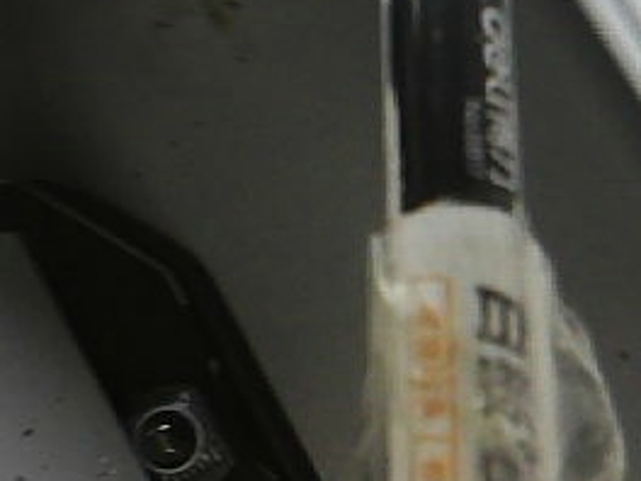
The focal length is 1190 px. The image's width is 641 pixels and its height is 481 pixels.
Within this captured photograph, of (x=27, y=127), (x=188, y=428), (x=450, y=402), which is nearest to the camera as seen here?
(x=450, y=402)

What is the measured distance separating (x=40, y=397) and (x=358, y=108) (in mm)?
427

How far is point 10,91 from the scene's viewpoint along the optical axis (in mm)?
1125

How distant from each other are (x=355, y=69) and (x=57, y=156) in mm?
277

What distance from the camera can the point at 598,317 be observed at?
102.5cm

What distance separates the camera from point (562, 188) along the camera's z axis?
1.052m

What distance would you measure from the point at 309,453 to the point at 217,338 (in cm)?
13.5

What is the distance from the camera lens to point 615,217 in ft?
3.412

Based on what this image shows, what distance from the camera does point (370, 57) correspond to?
43.27 inches

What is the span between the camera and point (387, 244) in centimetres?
12.5

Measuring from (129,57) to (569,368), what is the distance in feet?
3.393

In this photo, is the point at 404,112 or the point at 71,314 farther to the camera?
the point at 71,314

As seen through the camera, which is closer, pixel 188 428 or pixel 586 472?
pixel 586 472

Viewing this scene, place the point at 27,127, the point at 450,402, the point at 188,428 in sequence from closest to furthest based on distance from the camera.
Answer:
the point at 450,402
the point at 188,428
the point at 27,127

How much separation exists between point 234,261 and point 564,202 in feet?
0.976

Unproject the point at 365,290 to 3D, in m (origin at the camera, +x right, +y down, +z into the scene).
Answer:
(0.040, 0.044, 1.060)

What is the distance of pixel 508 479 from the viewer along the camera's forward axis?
11.0cm

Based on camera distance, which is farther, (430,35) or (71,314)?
(71,314)

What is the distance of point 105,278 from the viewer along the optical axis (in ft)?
3.156

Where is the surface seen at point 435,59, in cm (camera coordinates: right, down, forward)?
(1.2, -1.9, 12.9)

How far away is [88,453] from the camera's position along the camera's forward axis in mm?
804

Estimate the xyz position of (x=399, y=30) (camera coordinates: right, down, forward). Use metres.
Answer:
(0.009, -0.023, 0.134)

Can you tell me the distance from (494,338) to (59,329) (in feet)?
2.563
